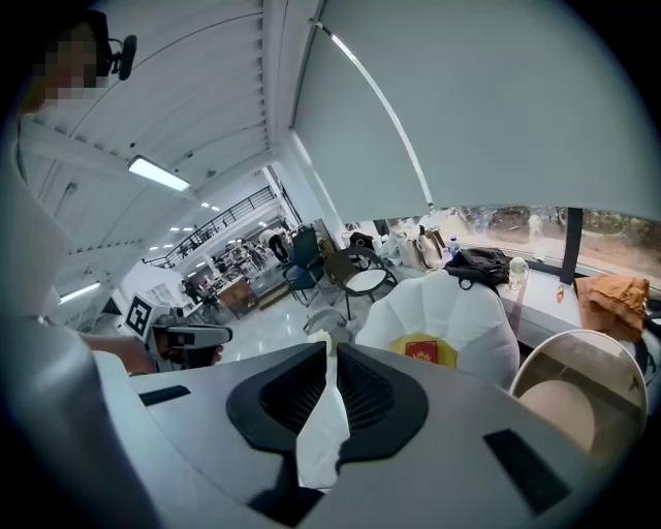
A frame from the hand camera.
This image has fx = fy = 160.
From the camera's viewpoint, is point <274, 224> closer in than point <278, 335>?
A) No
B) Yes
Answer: A) No
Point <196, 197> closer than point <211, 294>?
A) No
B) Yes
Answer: B) Yes
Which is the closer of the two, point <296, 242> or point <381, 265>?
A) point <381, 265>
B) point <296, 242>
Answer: A) point <381, 265>
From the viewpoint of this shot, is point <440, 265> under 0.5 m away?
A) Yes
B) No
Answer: B) No
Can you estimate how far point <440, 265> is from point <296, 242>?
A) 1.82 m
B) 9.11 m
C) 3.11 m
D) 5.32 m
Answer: A) 1.82 m
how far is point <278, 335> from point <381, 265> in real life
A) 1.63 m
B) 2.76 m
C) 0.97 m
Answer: A) 1.63 m
